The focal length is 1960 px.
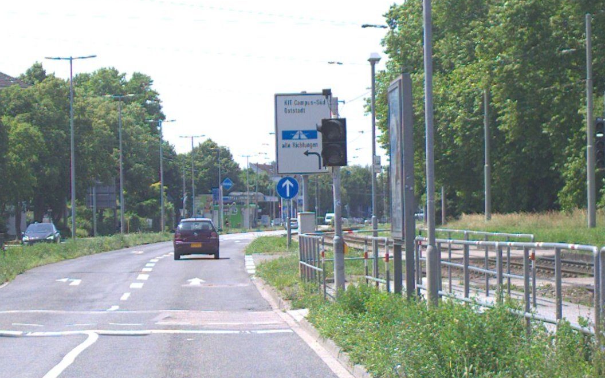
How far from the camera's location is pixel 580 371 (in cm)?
1145

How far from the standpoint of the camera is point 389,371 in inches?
661

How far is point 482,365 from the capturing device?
1363 cm

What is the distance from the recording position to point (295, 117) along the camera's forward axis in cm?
5094

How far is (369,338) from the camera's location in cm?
1980

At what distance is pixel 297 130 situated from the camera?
2005 inches

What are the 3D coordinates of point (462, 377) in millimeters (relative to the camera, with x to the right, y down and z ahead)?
(1103, 1296, 13602)

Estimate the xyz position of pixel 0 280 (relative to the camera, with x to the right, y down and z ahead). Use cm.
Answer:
(-640, 192, 4136)

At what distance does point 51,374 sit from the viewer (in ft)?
60.6

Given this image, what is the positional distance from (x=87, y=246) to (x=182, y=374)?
2336 inches

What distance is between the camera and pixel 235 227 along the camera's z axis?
68.8m

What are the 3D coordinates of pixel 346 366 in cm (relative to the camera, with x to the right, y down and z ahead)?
(43, 173, 1932)

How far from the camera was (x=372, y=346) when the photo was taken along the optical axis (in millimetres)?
19399

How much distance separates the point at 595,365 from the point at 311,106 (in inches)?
1535
